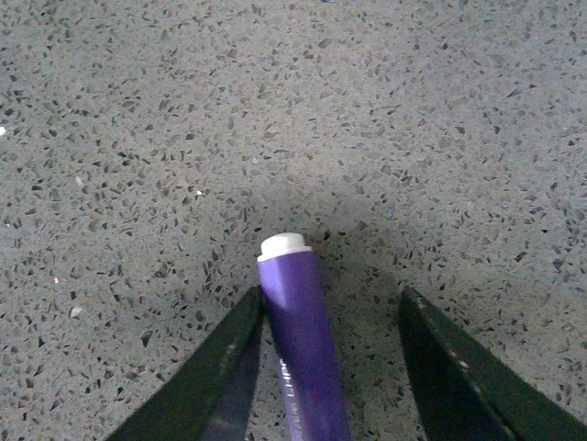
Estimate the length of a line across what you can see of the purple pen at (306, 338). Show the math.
Real span ≈ 1.4 cm
Edge pixels: (275, 345), (330, 334)
Apparent span = √((330 - 275)² + (345 - 334)²) = 56 px
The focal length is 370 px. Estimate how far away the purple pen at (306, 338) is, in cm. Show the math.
Depth = focal length · real span / apparent span = 370 · 1.4 / 56 = 9.2 cm
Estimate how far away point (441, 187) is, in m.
0.110
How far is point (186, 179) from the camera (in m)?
0.113
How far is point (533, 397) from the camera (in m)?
0.063
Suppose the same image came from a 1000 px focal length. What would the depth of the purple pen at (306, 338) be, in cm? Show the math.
Depth = focal length · real span / apparent span = 1000 · 1.4 / 56 = 25.0 cm
